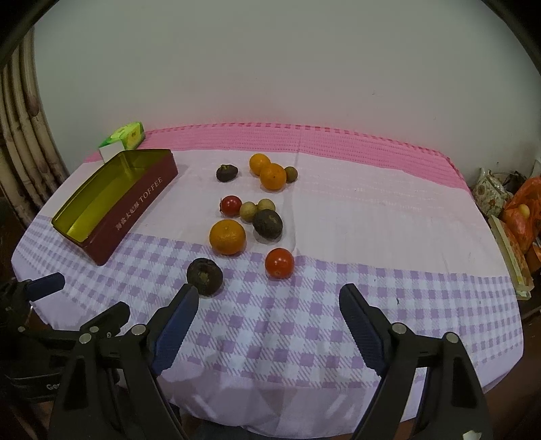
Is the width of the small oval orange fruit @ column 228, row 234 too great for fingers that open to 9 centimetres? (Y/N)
N
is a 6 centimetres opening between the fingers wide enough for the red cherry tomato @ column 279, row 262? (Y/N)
Y
